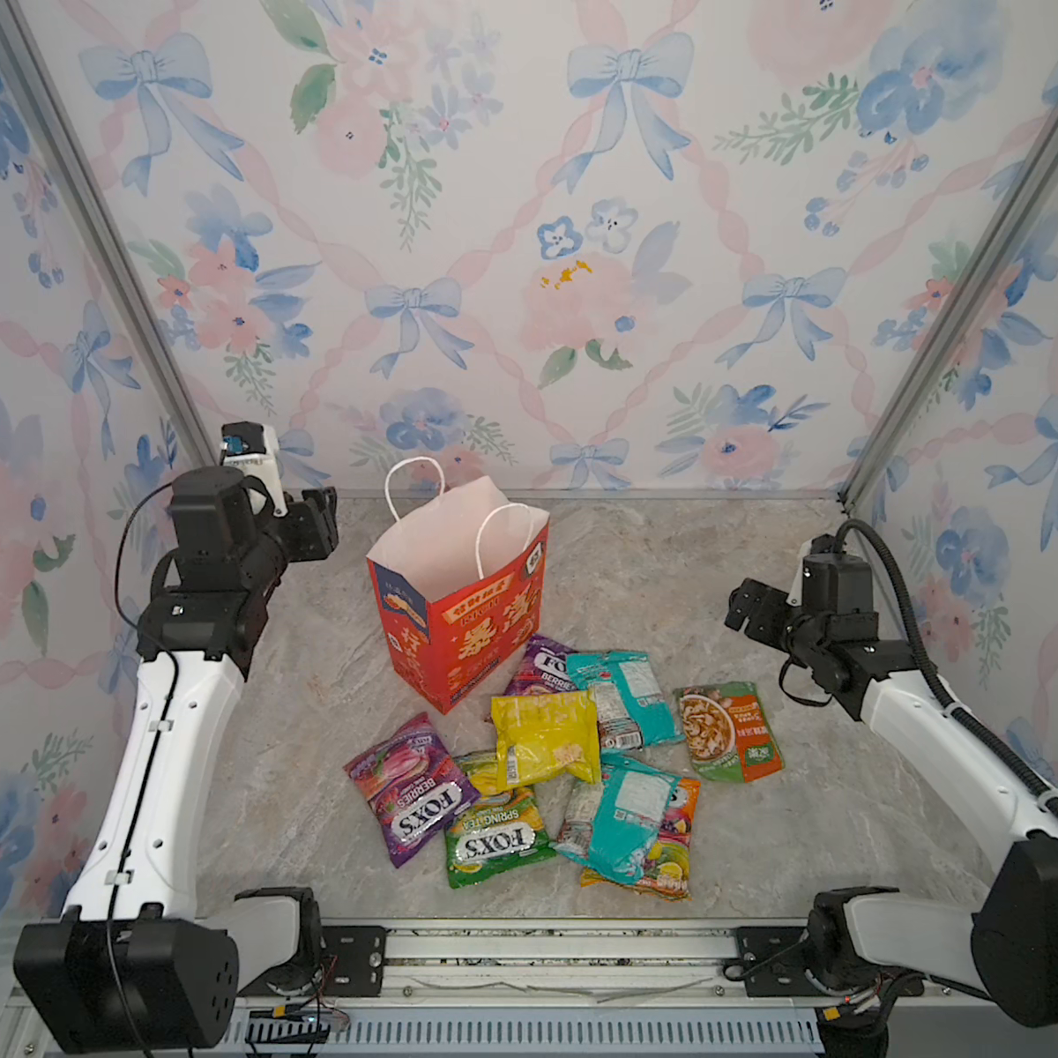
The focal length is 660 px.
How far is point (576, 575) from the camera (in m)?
1.121
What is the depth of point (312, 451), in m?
1.202
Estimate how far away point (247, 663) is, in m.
0.524
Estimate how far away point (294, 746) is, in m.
0.925
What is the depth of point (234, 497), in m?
0.537
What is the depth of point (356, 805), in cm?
87.1
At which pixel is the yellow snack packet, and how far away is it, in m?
(539, 736), 0.876 m
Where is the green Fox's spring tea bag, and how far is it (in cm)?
(500, 832), 82.3 cm
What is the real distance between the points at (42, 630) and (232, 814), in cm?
32.5
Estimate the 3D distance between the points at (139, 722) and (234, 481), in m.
0.199
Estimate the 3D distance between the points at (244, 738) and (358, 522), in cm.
42.4
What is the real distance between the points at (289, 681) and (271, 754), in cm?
11.4
